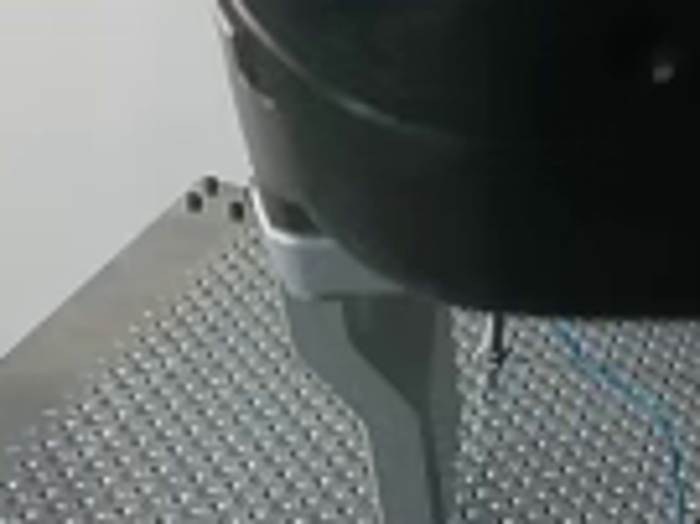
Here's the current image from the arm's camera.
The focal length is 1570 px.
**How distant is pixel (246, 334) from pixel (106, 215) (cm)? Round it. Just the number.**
85

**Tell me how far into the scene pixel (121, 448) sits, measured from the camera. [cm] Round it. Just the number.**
85

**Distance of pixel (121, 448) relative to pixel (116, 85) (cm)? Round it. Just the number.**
91

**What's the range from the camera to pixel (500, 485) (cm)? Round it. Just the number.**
84

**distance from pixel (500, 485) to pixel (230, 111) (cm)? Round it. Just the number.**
90

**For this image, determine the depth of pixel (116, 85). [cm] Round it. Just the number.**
171

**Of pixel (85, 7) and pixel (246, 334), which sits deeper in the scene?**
pixel (85, 7)

